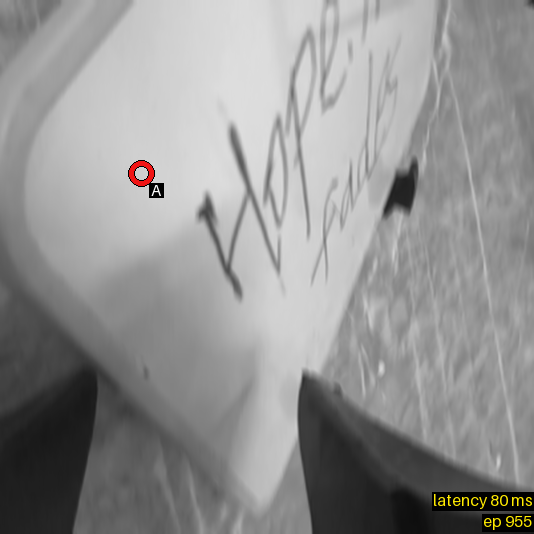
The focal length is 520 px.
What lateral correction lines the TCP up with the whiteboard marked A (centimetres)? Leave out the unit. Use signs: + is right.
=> -0.8
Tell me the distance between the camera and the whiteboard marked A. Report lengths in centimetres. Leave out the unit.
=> 9.1
